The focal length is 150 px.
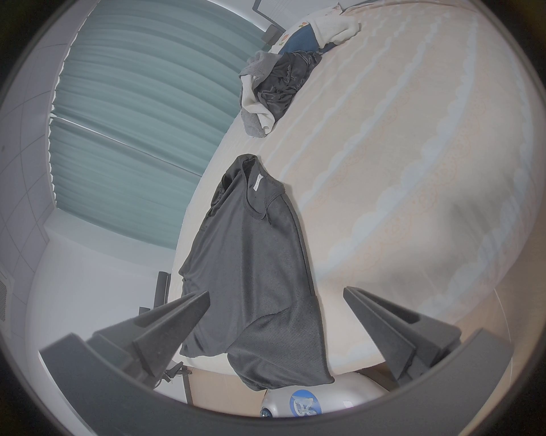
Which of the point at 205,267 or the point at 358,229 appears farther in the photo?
the point at 205,267

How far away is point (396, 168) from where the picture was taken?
0.095 metres

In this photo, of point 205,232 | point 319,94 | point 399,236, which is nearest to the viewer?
point 399,236

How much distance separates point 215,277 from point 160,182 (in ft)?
6.044

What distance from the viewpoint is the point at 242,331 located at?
17.1 centimetres

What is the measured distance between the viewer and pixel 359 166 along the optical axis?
0.408 feet

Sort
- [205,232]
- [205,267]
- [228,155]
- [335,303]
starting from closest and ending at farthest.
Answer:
[335,303]
[205,267]
[205,232]
[228,155]

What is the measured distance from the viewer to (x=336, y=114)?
169 millimetres

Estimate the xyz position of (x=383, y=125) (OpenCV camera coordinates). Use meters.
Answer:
(0.111, -0.093, 0.111)

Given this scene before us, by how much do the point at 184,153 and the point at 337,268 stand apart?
1.833 meters

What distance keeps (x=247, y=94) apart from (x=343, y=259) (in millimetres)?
375

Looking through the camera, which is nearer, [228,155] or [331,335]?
[331,335]

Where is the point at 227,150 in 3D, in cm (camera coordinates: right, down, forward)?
(-23.6, -35.7, 71.0)

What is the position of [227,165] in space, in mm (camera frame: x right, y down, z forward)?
(-177, -209, 550)

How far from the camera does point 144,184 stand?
1.461m

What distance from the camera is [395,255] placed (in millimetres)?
82

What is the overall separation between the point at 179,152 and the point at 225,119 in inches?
24.46

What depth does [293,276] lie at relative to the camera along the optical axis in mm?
142

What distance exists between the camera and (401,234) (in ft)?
0.271

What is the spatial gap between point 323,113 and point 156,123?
1.771 m

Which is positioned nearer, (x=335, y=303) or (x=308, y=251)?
(x=335, y=303)

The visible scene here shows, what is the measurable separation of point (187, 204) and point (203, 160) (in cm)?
66.8

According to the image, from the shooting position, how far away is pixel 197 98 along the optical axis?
1094mm
